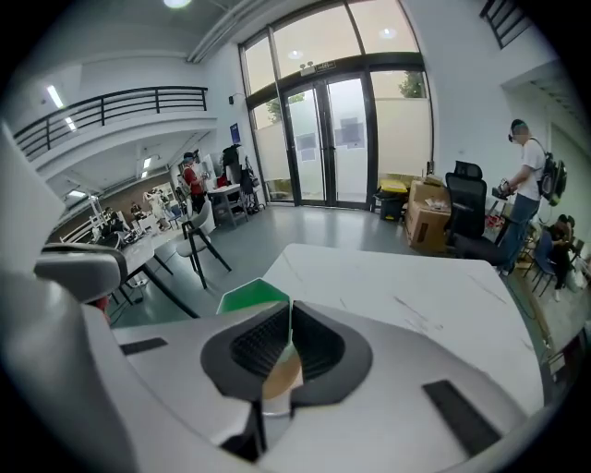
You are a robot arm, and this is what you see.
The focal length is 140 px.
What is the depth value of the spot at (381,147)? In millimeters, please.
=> 1848 mm
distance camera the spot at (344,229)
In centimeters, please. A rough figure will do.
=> 206 cm
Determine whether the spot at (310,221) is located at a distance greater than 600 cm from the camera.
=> no
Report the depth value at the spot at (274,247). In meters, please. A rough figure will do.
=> 1.94 m
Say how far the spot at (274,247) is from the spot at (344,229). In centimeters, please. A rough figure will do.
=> 108 cm
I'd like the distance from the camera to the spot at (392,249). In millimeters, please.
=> 1479 mm
